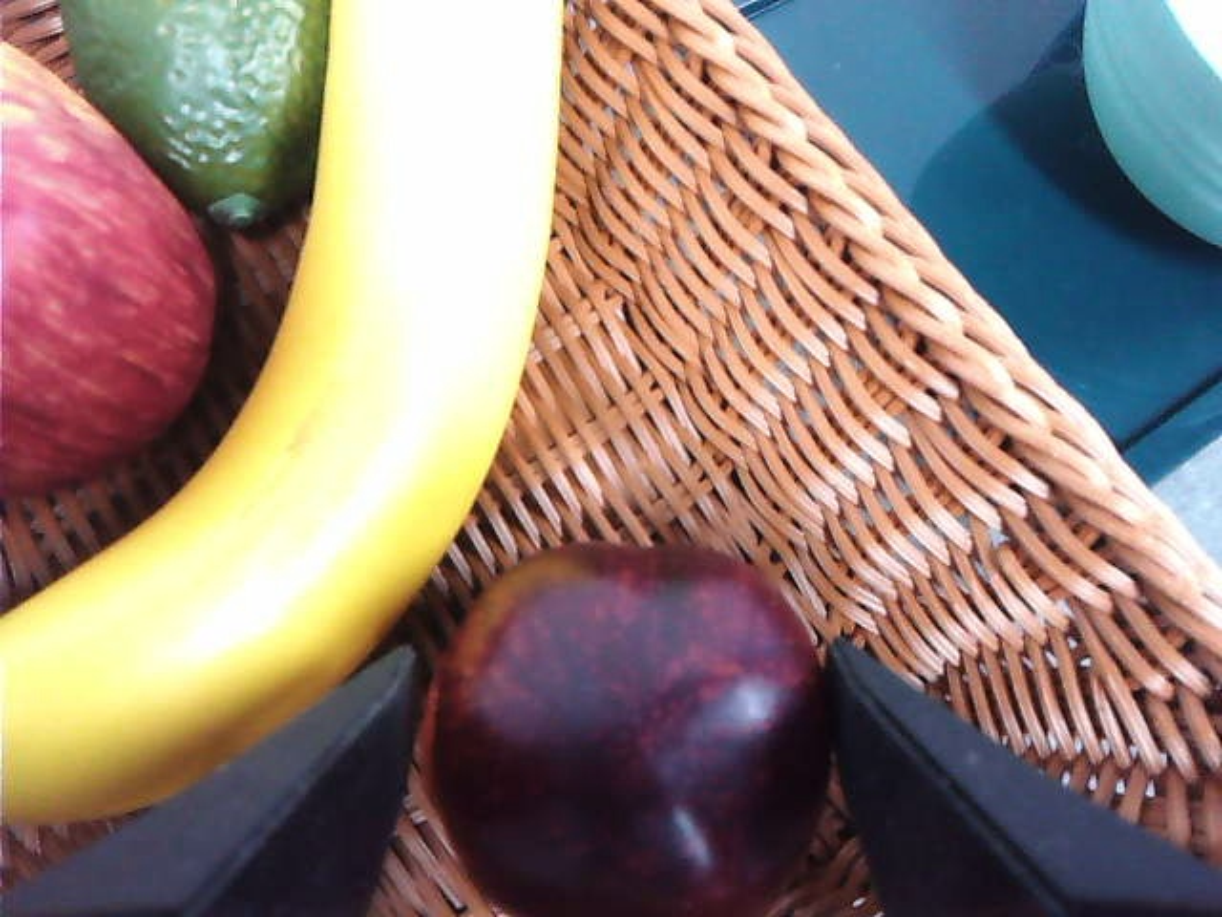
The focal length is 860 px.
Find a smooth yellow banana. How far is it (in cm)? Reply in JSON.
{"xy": [363, 438], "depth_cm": 13.3}
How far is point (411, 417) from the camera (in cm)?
13.5
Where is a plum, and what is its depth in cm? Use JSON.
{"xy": [629, 728], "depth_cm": 10.7}
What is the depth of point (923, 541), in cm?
15.7
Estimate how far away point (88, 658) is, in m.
0.119
